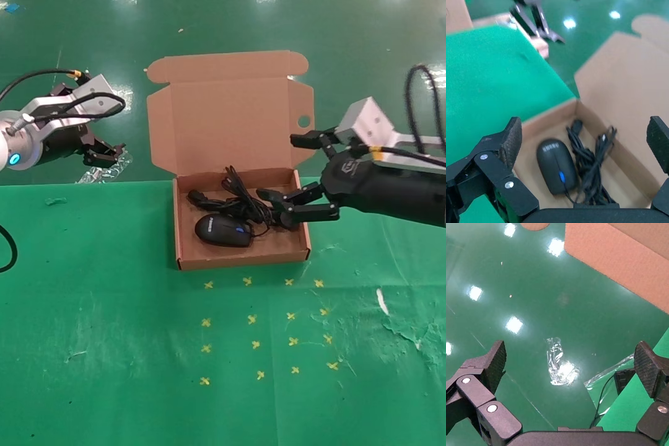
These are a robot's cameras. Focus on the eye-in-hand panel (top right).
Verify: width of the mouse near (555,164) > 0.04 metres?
yep
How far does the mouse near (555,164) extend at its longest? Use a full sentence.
Taking its longest dimension, the mouse near (555,164) measures about 0.098 metres.
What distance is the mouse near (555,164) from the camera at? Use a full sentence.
Measured from the camera, the mouse near (555,164) is 0.348 metres away.
